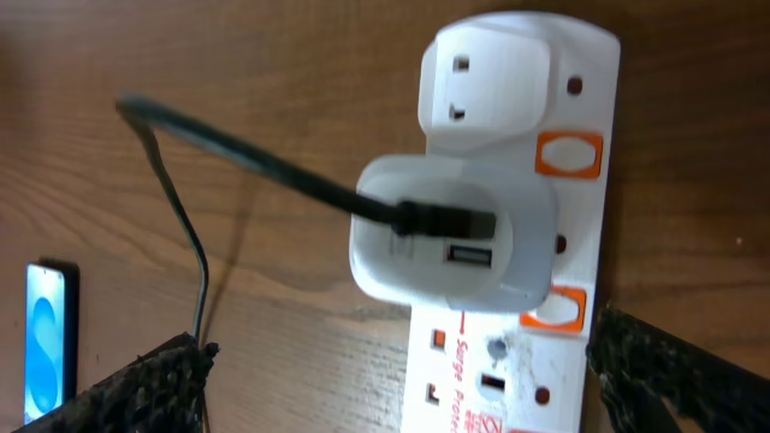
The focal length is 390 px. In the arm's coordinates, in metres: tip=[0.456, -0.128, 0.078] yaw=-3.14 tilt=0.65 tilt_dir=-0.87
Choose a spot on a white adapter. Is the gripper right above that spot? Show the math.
White adapter: at (458, 274)
Where the gripper would land: (452, 312)
Error right in the picture ~ 0.011 m
Error up in the picture ~ 0.018 m
Picture right, in the arm's axes = (cos(yaw), sin(yaw)) = (cos(-3.14), sin(-3.14)) = (-1.000, -0.002)
Picture up, in the arm's axes = (-sin(yaw), cos(yaw)) = (0.002, -1.000)
Move = error right * picture right + error up * picture up = 0.011 * (-1.000, -0.002) + 0.018 * (0.002, -1.000) = (-0.011, -0.018) m
Goal = tip + move = (0.456, -0.128) + (-0.011, -0.018) = (0.445, -0.146) m
Distance to move = sqrt((-0.011)**2 + (-0.018)**2) = 0.021 m
Lined up (within 0.02 m)? 0.021 >= 0.02, so no
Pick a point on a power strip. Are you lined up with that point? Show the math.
Power strip: at (520, 78)
Where the gripper would land: (452, 312)
Error right in the picture ~ 0.026 m
Error up in the picture ~ 0.084 m
Picture right, in the arm's axes = (cos(yaw), sin(yaw)) = (cos(-3.14), sin(-3.14)) = (-1.000, -0.002)
Picture up, in the arm's axes = (-sin(yaw), cos(yaw)) = (0.002, -1.000)
Move = error right * picture right + error up * picture up = 0.026 * (-1.000, -0.002) + 0.084 * (0.002, -1.000) = (-0.026, -0.084) m
Goal = tip + move = (0.456, -0.128) + (-0.026, -0.084) = (0.430, -0.212) m
Distance to move = sqrt((-0.026)**2 + (-0.084)**2) = 0.088 m
Lined up (within 0.02 m)? 0.088 >= 0.02, so no
